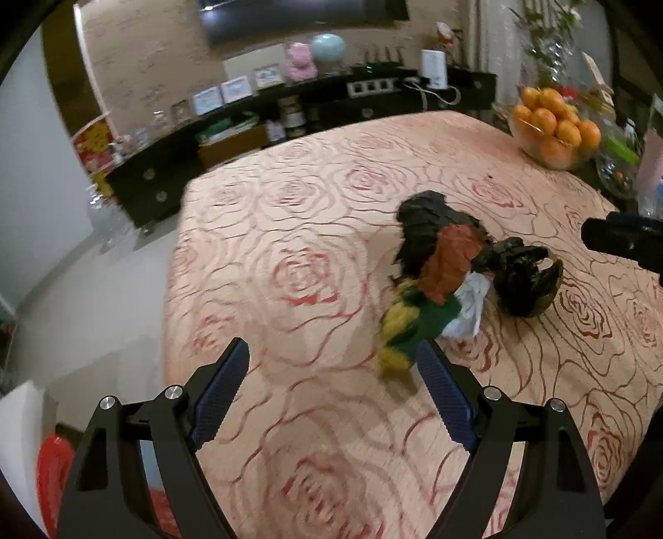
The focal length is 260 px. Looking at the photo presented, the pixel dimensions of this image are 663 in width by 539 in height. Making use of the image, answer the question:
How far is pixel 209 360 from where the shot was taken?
0.605 ft

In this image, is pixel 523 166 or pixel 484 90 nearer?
pixel 523 166

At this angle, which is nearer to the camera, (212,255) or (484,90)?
(212,255)

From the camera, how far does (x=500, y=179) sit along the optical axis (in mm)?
286

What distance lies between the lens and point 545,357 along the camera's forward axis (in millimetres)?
136

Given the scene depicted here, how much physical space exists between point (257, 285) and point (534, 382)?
244mm

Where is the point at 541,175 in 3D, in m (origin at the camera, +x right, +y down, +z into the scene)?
(0.338, -0.161, 0.284)

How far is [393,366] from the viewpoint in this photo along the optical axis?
0.483ft

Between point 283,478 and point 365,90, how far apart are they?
1.381 metres

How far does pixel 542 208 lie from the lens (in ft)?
0.776

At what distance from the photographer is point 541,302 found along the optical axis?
142 millimetres

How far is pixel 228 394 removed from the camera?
86 millimetres

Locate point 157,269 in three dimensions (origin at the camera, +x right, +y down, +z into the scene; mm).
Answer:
(-764, -28, 940)

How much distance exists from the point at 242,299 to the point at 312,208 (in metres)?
0.137

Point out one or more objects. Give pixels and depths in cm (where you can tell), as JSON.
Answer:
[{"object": "white seat", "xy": [21, 406]}, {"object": "rose-patterned tablecloth", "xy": [290, 257], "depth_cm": 24.6}, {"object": "black wrapper", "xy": [423, 219], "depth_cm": 15.7}, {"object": "crumpled black bag", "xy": [524, 277], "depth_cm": 14.9}, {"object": "red basket", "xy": [54, 477]}]

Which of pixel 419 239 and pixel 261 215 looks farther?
pixel 261 215

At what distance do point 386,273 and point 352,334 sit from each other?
0.063m

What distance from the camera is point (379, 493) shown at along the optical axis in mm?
108
